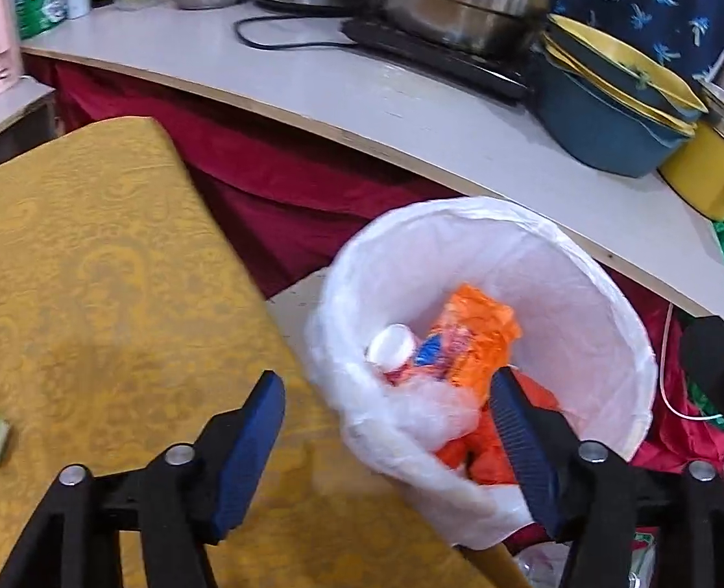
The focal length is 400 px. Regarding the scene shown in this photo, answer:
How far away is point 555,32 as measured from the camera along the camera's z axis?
35.4 centimetres

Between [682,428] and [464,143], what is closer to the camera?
[464,143]

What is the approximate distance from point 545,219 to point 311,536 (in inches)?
12.08

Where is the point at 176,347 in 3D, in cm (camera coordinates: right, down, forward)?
(-12.2, 3.6, 24.1)

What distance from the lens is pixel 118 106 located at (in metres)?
0.515

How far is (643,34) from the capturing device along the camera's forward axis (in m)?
0.472

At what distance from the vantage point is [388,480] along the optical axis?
213 mm

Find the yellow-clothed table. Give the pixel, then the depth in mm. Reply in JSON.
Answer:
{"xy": [92, 251], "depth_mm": 272}

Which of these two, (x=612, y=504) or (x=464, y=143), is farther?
(x=464, y=143)

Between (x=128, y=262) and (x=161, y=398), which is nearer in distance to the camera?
(x=161, y=398)

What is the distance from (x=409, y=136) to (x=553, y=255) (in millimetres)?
179

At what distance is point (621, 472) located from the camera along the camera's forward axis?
0.206 ft

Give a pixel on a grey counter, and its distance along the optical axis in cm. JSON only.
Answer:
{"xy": [384, 108], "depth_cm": 39.5}

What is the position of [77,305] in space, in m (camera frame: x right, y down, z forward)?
(-0.211, 0.012, 0.241)

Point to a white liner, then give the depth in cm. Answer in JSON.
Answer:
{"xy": [579, 277], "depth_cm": 31.6}

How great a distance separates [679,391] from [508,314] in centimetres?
42.4

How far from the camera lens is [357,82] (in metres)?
0.432

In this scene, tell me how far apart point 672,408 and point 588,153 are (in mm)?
434

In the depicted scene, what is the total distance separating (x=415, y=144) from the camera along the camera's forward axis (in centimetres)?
36.0

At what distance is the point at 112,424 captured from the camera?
7.90 inches
